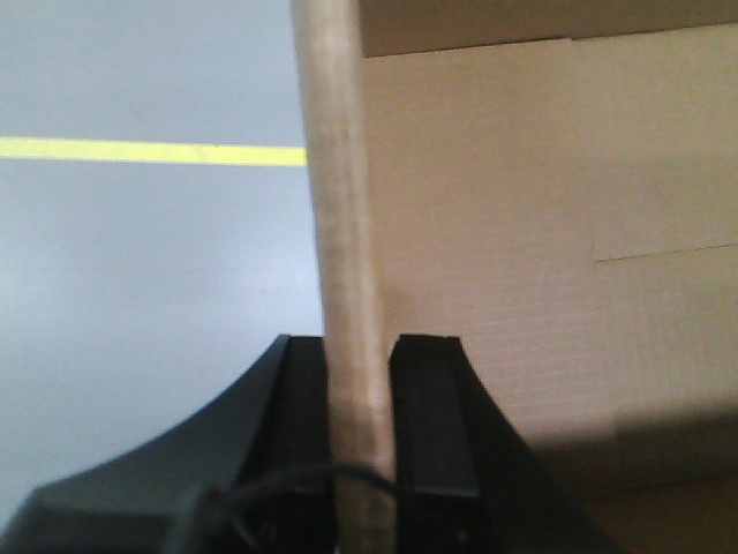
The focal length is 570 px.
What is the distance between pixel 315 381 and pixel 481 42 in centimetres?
26.1

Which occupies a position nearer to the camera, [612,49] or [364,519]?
[364,519]

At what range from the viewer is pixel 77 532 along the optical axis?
52 mm

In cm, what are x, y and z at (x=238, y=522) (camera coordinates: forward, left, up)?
(6.4, 1.3, -3.0)

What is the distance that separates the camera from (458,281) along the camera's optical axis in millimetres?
302

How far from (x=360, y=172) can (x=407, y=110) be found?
0.246 m

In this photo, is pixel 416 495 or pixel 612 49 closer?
pixel 416 495

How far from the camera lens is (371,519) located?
0.257ft

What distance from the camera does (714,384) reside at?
0.314 metres

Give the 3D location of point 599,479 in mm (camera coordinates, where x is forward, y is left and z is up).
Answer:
(299, -128, -119)

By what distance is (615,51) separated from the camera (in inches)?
12.66

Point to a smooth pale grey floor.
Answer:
(140, 299)

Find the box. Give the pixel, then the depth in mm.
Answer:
(519,232), 306 mm

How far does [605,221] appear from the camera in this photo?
1.035ft

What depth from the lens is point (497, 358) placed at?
0.297 meters

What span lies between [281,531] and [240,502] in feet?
0.052

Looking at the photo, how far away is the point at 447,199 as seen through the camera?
30.6 cm

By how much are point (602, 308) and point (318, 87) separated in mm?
277
